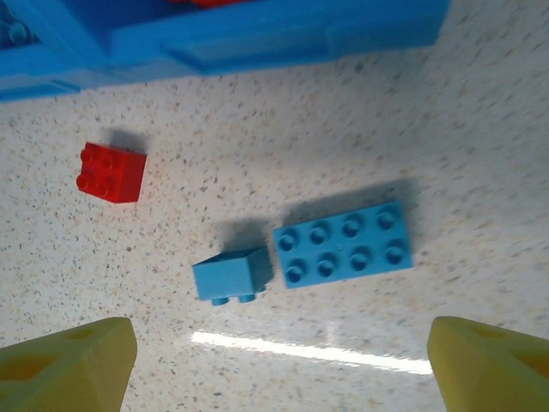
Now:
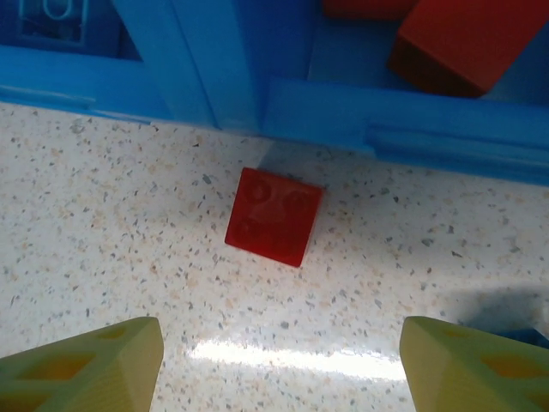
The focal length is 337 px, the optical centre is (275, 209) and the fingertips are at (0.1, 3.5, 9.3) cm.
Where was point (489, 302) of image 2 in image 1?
[240, 228]
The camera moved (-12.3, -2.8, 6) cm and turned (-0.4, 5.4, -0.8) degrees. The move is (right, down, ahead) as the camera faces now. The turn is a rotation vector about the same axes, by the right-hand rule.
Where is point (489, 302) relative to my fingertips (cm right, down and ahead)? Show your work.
Match in image 1: (240, 228)
Lens distortion: small
With the camera's turn undone = (240, 228) rotated by (0.4, -5.4, 0.8) degrees = (207, 225)
Shift in x = 207 - 489 = -282 px
Pixels from centre = 207 - 275 = -68 px
Depth = (focal length * move right - pixels from centre * move ahead) / shift = (337 * (-12.3) - (-68) * 6) / (-282) = (-4145.1 - (-408)) / (-282) = -3737.1 / (-282) = 13.3 cm
Right of the camera = (x - centre x) * depth / focal length = (489 - 275) * 13.3 / 337 = 8.4 cm
Down from the camera = (y - centre y) * depth / focal length = (302 - 209) * 13.3 / 337 = 3.7 cm
From the fingertips = (right, down, depth) - fingertips = (8.4, 3.7, 13.3) - (0.1, 3.5, 9.3) = (8.3, 0.2, 4.0) cm
Between the fingers? no
